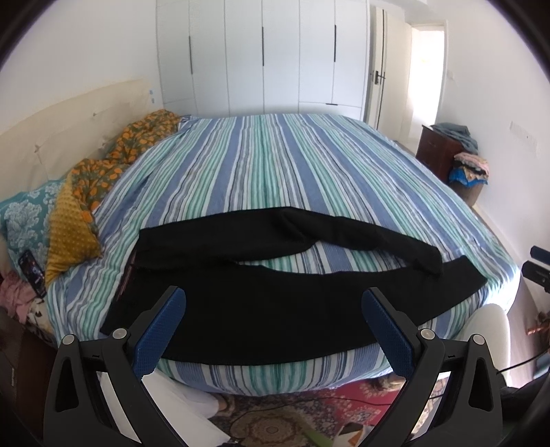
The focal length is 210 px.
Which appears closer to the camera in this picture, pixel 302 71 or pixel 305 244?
pixel 305 244

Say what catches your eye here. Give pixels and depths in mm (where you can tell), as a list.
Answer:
- striped bed (275, 172): 765 mm
- patterned rug (275, 423)
- orange patterned blanket (138, 144): 864 mm

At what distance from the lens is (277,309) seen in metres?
0.362

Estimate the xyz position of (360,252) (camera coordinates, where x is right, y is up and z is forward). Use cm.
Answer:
(21.2, -6.1, 47.2)

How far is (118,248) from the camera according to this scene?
1.577ft

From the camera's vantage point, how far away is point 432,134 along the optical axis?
144.4 cm

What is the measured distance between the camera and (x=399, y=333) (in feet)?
0.209

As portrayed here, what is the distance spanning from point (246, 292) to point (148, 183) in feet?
1.964

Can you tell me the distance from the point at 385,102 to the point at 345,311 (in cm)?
291.1

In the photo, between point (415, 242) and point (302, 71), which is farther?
point (302, 71)

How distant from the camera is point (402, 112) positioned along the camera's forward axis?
7.730 feet

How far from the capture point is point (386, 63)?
1.794 meters

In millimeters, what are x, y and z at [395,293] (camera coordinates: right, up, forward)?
(253, -136, 364)

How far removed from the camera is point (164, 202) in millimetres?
630

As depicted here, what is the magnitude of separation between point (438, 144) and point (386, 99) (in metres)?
1.194

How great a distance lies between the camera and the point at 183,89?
180.9cm

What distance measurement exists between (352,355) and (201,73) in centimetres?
249.2

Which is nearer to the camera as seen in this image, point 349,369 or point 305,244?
point 349,369
